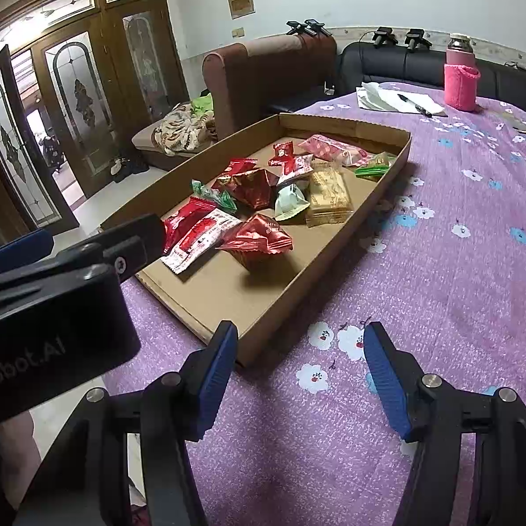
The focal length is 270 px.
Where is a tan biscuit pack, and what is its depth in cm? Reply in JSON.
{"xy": [328, 193], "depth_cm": 24.7}
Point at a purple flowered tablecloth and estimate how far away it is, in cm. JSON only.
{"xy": [504, 260], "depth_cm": 18.6}
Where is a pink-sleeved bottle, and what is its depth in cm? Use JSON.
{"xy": [461, 82], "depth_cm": 42.5}
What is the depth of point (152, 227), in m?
0.096
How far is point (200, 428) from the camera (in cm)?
6.3
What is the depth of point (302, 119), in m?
0.357
